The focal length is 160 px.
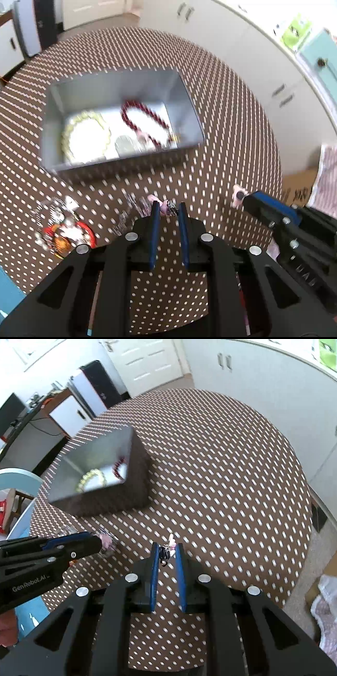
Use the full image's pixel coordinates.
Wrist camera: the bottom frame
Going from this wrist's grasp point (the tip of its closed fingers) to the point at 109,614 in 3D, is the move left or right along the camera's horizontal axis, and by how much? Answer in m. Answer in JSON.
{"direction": "left", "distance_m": 0.023}

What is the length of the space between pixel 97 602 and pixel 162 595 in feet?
0.411

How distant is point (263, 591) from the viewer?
0.450ft

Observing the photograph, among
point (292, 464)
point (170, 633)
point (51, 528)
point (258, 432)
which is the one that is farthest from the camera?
point (51, 528)

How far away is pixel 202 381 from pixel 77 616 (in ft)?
4.590

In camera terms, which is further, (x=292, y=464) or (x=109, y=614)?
(x=292, y=464)

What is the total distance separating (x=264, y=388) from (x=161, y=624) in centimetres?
102.4

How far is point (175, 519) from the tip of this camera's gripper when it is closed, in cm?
7.4

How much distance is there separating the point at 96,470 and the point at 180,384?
6.778ft

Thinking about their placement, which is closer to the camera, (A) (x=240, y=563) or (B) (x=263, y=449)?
(A) (x=240, y=563)

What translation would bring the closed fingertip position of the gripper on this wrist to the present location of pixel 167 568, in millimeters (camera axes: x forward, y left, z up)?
(49, 0, -35)

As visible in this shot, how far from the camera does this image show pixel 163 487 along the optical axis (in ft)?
0.732

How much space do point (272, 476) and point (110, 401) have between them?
1726 mm

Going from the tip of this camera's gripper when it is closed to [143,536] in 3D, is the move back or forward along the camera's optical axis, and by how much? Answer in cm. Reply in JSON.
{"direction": "forward", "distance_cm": 7.4}

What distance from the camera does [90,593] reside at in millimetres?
61

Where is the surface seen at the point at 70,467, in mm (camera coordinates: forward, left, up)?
(246, 178, 74)

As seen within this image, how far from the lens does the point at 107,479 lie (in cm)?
25.6

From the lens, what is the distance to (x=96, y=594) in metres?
0.065

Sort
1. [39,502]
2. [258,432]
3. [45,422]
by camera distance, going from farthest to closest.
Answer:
1. [45,422]
2. [39,502]
3. [258,432]

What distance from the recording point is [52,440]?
1.591 meters

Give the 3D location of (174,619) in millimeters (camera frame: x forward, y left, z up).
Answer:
(152, -8, -129)

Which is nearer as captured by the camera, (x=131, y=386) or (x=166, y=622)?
(x=166, y=622)

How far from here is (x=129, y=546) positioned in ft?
0.662

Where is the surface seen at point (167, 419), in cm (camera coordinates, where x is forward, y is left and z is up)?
(28.1, 0.1, 17.3)

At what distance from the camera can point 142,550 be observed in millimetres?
195

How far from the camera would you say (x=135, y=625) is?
0.158m

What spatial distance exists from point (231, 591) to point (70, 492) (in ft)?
0.918
